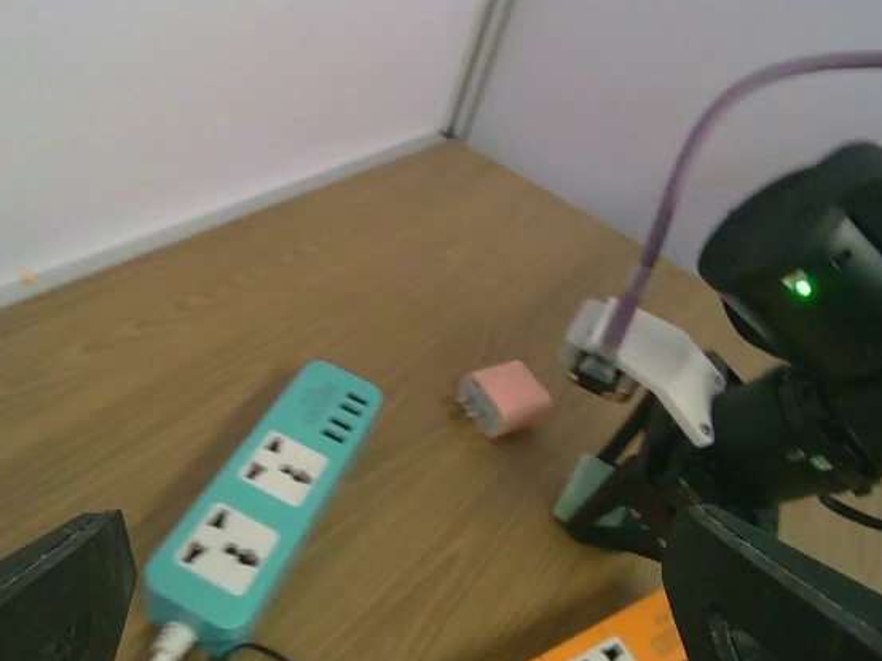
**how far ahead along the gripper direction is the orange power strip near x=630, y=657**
approximately 0.118 metres

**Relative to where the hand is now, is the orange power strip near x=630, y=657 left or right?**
right

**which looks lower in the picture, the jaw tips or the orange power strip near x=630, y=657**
the orange power strip near x=630, y=657

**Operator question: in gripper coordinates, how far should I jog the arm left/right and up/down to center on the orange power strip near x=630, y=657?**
right 0.107 metres / down 0.185 metres

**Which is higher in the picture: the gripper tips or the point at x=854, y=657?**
the gripper tips

